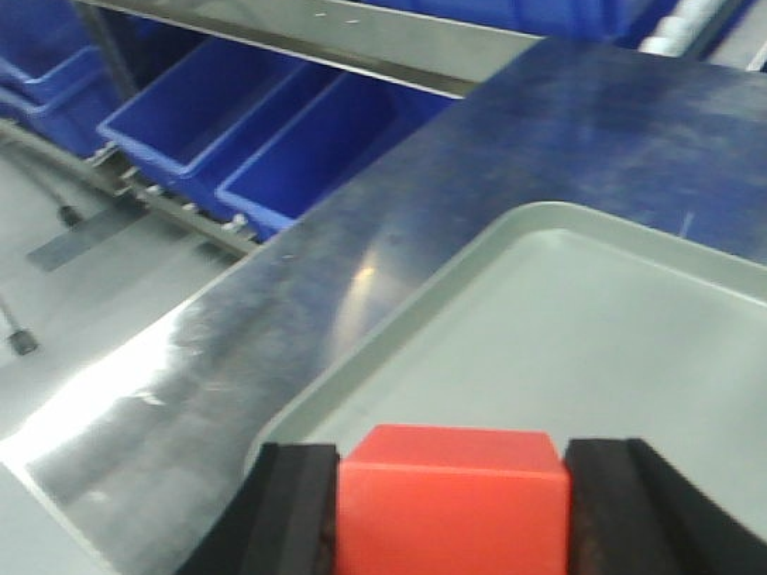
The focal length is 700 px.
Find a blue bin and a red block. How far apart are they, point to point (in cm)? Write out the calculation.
Blue bin: at (361, 117), depth ≈ 118.6 cm
Red block: at (453, 558), depth ≈ 9.5 cm
Difference in the image plane ≈ 37.5 cm
Depth difference = 118.6 - 9.5 = 109.1 cm
Total distance = √(difference in the image plane² + depth difference²) = √(37.5² + 109.1²) = 115.4 cm
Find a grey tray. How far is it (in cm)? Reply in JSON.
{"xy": [578, 323], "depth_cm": 37.3}
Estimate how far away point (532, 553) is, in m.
0.09
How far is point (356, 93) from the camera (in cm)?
116.2
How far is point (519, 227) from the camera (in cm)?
42.9
